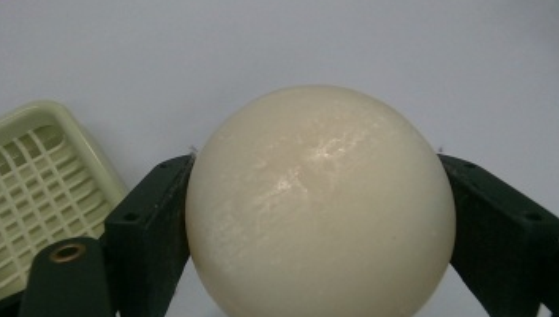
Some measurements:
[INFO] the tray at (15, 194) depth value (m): 0.189
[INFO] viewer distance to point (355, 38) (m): 0.279
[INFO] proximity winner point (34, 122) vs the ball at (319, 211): ball at (319, 211)
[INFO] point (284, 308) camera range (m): 0.068
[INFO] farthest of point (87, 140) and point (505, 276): point (87, 140)
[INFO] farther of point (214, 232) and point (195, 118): point (195, 118)
